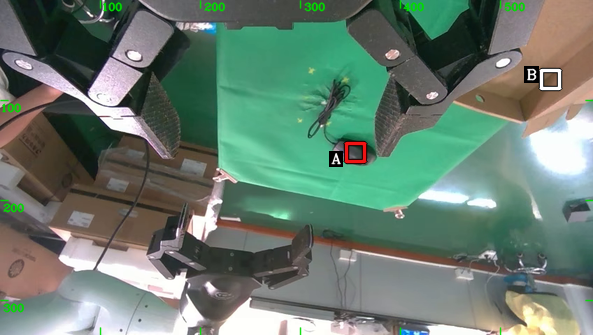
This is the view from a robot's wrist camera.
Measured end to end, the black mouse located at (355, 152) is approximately 9.7 cm.
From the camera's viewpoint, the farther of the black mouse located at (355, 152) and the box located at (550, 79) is the black mouse.
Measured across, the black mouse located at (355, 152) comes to 5.2 cm.
